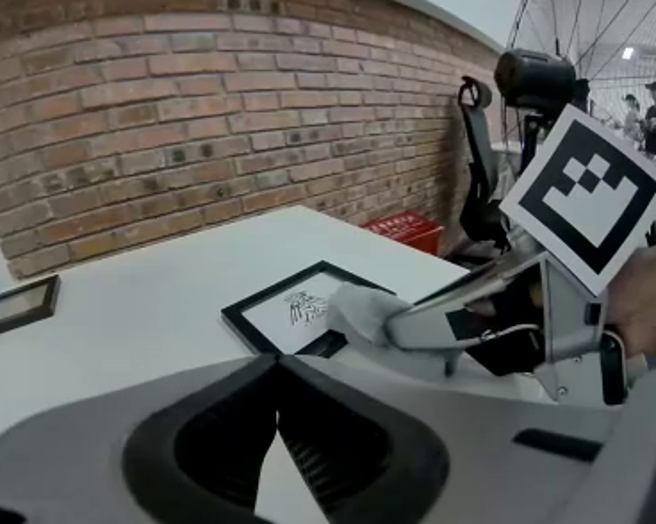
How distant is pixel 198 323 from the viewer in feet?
0.86

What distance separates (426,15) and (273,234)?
138.9cm

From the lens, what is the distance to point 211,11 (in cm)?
47.7

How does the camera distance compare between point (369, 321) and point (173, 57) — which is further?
point (173, 57)

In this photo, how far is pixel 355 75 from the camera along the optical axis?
84.8cm

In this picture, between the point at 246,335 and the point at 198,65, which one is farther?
the point at 198,65

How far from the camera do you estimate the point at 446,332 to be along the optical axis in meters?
0.17

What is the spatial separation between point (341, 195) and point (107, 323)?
866 millimetres

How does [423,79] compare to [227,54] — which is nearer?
[227,54]

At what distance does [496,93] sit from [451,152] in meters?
0.90

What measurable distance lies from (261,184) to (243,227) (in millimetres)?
308

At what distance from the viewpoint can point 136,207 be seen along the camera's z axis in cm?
55.4

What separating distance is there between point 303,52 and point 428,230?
781mm

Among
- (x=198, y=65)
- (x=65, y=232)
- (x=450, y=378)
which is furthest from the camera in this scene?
(x=198, y=65)

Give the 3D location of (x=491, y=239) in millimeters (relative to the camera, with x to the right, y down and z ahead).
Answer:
(884, -101, 1393)

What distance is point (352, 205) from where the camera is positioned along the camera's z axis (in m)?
1.05

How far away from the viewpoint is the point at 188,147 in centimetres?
58.5

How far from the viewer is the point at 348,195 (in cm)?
101.4

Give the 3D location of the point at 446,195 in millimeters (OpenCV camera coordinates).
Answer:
(703, -375, 1528)

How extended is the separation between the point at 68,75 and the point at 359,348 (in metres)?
0.77

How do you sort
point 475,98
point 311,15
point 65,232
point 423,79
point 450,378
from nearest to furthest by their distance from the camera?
1. point 450,378
2. point 65,232
3. point 311,15
4. point 423,79
5. point 475,98

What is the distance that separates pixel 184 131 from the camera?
1.851 feet

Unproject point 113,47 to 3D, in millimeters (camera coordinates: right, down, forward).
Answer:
(-478, -494, 373)
